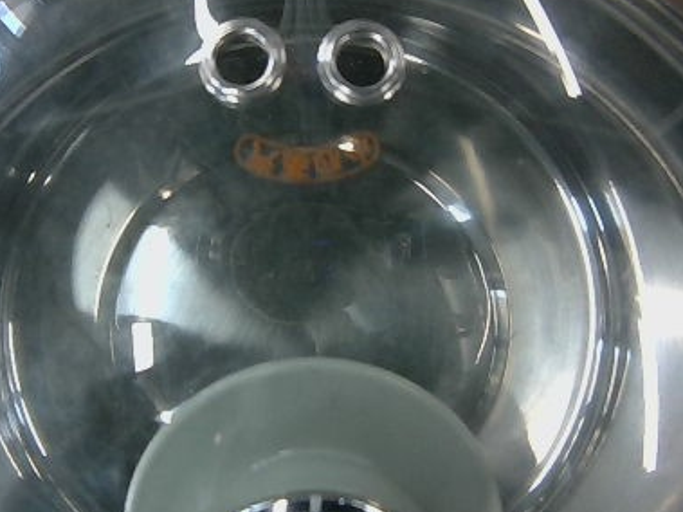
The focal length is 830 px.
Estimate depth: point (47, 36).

167 mm.

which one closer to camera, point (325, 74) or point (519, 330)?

Point (325, 74).

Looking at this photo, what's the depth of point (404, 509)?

138 mm.

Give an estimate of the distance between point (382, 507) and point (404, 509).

5 mm.

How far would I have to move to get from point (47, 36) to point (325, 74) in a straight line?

60 mm.

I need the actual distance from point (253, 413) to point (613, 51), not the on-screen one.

104 mm.

